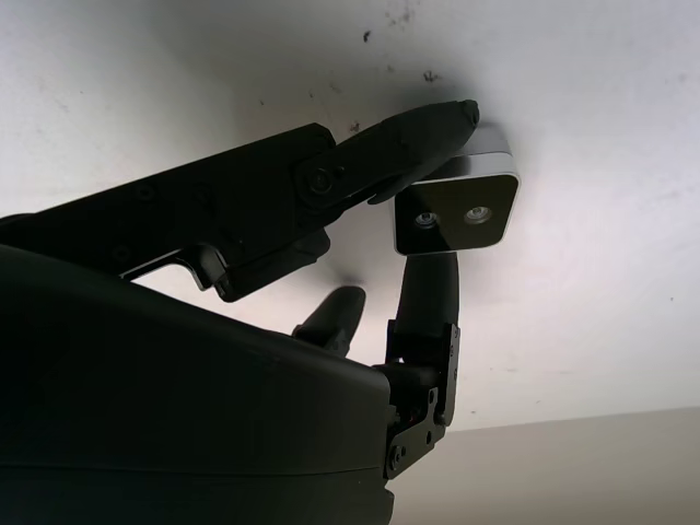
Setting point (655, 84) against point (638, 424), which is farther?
point (638, 424)

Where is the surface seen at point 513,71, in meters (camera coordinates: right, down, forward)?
(0.048, -0.060, 0.132)

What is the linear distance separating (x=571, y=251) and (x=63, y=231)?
0.21 meters

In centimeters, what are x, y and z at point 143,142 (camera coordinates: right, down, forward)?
(-7.7, -4.3, 15.3)

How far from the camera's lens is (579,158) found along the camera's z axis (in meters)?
0.16

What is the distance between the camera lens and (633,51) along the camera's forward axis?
12.7 centimetres

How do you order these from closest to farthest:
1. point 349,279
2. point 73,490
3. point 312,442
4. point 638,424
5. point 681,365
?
point 73,490, point 312,442, point 349,279, point 681,365, point 638,424

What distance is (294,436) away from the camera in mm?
71

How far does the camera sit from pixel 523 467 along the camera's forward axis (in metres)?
0.51

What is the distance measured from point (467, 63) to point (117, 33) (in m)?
0.10

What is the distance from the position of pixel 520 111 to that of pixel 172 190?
0.12 meters

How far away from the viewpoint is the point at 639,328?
0.926 ft

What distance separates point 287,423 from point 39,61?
0.443 ft

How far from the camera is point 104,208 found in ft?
0.23

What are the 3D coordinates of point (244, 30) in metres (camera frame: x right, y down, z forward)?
(-0.033, -0.067, 0.122)

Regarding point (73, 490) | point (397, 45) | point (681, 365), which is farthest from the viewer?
point (681, 365)

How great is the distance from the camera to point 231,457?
0.206ft

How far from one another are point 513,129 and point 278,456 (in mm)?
132

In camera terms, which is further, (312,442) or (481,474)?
(481,474)

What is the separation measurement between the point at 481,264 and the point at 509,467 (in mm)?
393

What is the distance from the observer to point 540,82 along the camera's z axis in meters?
0.14

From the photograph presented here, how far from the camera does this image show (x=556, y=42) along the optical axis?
125 millimetres

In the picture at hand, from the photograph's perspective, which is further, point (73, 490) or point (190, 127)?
point (190, 127)
